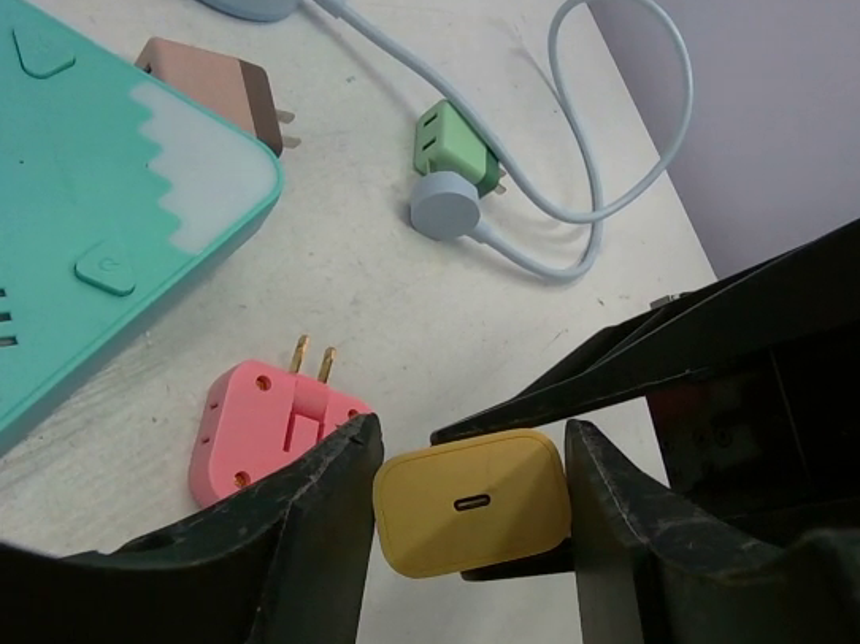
- If the teal power strip near <132, 191> started tipping sideways toward the pink socket block near <270, 414>, which side of the teal power strip near <132, 191>, right or left as the camera sees it, would need a brace?
Options: left | right
- right
- In an image editor, if I drag the teal power strip near <132, 191> horizontally until it overlaps the gripper, which direction, left or right, do I drag?
Options: right | left
- right
